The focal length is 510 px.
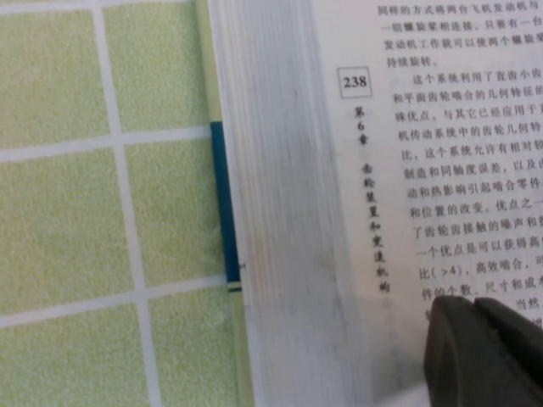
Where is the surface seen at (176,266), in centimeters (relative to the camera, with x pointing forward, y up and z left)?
(14.2, -1.6, 2.5)

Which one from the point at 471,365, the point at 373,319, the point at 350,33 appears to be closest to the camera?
the point at 471,365

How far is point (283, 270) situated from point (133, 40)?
3.31 inches

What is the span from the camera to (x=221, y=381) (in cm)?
13.6

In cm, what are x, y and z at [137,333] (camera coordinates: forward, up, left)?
(13.6, -3.3, 3.5)

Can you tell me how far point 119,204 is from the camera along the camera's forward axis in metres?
0.144

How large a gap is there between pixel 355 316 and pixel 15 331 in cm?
8.7

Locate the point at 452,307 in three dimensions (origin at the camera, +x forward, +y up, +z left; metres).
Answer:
(0.106, -0.020, -0.038)

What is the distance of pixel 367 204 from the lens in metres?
0.142

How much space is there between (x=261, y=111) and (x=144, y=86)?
36 mm

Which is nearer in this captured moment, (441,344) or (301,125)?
(441,344)

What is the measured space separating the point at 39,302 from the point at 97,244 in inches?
0.80

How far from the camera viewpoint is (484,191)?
146mm

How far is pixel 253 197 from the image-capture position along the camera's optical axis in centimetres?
14.6

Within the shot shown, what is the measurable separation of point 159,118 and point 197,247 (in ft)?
0.133

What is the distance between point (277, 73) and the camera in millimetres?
154

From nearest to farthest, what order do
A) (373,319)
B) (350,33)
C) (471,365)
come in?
(471,365) → (373,319) → (350,33)

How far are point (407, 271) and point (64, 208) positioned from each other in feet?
0.311

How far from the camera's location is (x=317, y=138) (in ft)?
0.483

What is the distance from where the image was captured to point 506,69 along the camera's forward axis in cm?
15.6

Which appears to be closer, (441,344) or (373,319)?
(441,344)

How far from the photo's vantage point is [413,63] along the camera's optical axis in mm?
154

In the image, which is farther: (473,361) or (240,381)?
(240,381)
